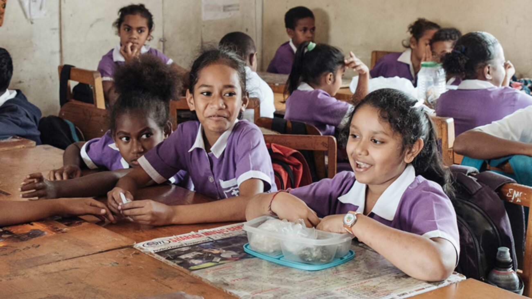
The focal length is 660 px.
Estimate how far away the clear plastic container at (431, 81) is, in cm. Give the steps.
Opposite edges: (433, 60), (433, 108)
True span ~ 27.4 cm
Span in the image = 108 - 60 = 48 px
Distance = focal length * true span / span in the image = 660 * 27.4 / 48 = 376.8 cm
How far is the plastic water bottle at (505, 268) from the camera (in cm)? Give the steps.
Opposite edges: (508, 248), (494, 285)
True span ~ 9.4 cm
Span in the image = sqrt((508 - 494)**2 + (285 - 248)**2) = 40 px
Distance = focal length * true span / span in the image = 660 * 9.4 / 40 = 155.1 cm
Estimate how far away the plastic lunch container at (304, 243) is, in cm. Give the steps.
Opposite edges: (242, 228), (348, 252)
True span ~ 21.5 cm
Span in the image = sqrt((348 - 242)**2 + (252 - 228)**2) = 109 px
Distance = focal length * true span / span in the image = 660 * 21.5 / 109 = 130.2 cm
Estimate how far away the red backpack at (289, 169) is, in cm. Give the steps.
Opposite edges: (274, 143), (285, 190)
True span ~ 16.4 cm
Span in the image = sqrt((285 - 274)**2 + (190 - 143)**2) = 48 px
Distance = focal length * true span / span in the image = 660 * 16.4 / 48 = 225.5 cm
